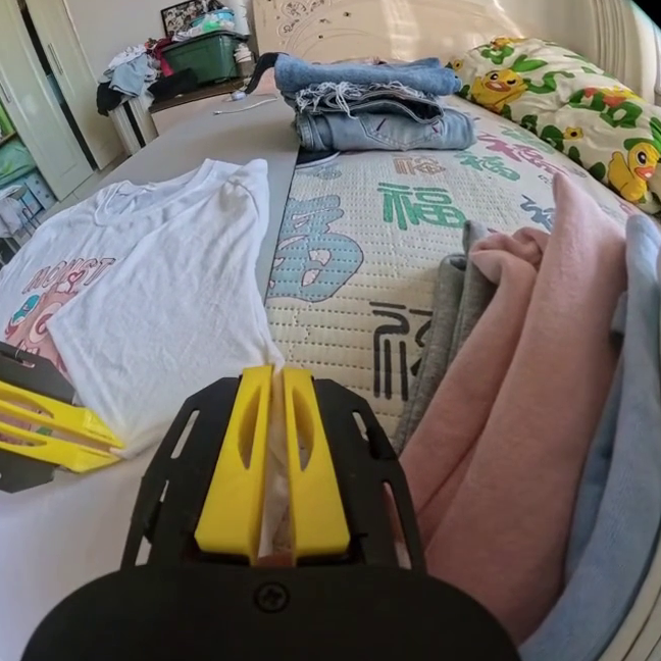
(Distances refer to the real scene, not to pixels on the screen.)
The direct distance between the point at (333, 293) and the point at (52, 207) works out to 2670 mm.
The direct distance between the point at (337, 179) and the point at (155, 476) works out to 405 mm.
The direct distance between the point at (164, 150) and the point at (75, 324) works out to 595 mm.
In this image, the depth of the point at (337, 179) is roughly 375 mm.
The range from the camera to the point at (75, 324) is 206 mm.
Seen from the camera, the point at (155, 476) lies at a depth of 60 mm.
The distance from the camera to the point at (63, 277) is 260 mm.
